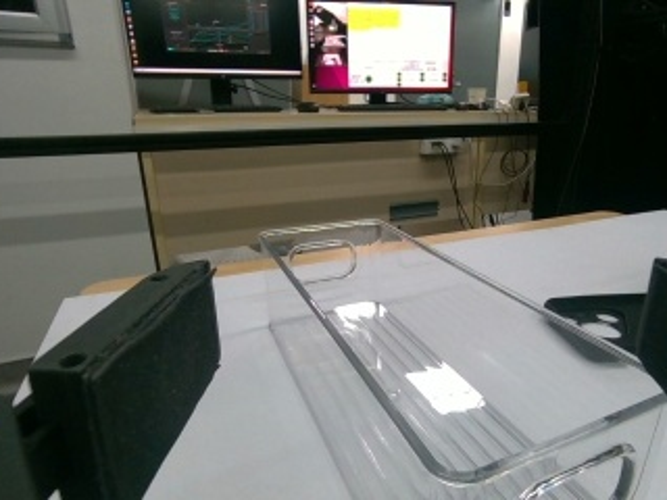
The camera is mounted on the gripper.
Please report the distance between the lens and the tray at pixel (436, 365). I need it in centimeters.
29.2 centimeters

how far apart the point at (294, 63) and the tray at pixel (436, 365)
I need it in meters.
1.669 meters

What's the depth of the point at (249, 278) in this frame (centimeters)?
45.7 centimeters

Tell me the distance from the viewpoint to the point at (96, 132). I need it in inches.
50.0 inches

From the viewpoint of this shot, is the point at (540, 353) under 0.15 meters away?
no

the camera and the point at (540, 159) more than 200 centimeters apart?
no

